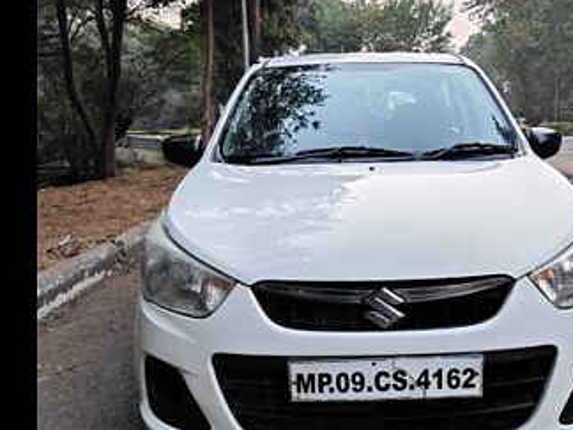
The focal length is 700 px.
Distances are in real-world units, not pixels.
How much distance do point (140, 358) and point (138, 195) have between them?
24.1ft

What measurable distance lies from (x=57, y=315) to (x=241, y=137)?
1.92m

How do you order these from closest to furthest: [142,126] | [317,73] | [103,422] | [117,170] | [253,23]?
[103,422]
[317,73]
[117,170]
[253,23]
[142,126]

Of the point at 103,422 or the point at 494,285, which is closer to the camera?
the point at 494,285

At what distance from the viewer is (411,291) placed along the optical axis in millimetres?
1838

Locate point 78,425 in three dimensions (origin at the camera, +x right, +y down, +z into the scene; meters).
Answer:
(-0.80, 0.82, 2.79)

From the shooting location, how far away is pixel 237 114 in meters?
3.30

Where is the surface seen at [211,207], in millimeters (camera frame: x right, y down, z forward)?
(-247, -23, 2343)

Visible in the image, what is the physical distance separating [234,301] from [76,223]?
5204 millimetres

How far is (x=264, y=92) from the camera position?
3.39 m

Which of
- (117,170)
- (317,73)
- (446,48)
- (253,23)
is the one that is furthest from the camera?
(446,48)

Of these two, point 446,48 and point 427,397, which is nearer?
point 427,397

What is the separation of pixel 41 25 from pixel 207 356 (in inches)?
630

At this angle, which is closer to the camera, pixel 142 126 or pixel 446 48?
pixel 142 126

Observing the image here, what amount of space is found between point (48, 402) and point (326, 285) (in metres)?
1.73

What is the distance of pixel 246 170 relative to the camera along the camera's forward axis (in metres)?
2.73

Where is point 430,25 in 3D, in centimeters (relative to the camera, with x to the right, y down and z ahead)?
(1008, -1326, 4807)

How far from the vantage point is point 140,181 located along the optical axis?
11.9 metres

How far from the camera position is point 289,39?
23990 millimetres

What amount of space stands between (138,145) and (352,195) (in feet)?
92.3

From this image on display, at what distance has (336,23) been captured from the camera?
48.0 metres

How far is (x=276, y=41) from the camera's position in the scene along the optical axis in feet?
75.7

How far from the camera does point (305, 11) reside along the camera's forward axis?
38721 millimetres
